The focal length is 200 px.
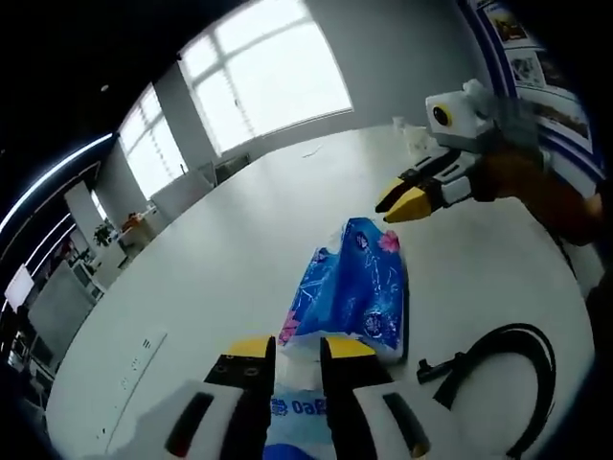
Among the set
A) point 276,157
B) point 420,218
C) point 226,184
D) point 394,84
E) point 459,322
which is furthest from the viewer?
point 394,84

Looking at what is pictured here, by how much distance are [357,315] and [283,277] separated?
13.7 cm

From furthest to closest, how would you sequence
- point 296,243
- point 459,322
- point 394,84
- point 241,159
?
point 241,159
point 394,84
point 296,243
point 459,322

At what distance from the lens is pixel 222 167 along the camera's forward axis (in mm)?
1856

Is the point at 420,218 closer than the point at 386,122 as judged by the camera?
Yes

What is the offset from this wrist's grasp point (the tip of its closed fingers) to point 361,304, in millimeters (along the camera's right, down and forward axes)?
(47, -3, 24)

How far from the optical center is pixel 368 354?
0.09 m

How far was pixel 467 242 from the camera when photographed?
0.624 ft

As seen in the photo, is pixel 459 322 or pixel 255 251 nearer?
pixel 459 322

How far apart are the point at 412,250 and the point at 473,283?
3.43 inches

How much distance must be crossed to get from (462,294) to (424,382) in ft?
0.31

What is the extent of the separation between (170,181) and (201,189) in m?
2.35

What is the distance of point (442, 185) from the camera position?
0.494 feet

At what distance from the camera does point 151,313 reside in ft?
0.93

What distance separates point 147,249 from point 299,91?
1.95 m

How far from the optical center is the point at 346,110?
1634 mm

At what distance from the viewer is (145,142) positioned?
244.8cm

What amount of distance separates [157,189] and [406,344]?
166.98 inches

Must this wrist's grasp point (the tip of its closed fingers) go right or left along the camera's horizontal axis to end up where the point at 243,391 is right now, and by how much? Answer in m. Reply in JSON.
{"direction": "left", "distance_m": 0.019}

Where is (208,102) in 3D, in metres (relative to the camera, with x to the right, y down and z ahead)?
(-1.210, -1.771, 1.893)

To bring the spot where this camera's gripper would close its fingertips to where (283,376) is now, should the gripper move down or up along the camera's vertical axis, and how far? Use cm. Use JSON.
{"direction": "down", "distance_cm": 6.6}

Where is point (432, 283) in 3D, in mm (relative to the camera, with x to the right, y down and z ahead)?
(130, 41, 173)

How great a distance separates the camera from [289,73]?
1529mm

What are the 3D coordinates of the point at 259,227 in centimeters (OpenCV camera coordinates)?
(-9.3, -3.1, 40.8)

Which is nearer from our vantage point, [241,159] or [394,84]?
[394,84]

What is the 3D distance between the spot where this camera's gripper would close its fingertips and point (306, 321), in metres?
0.007

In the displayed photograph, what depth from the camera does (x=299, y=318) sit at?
0.14 metres
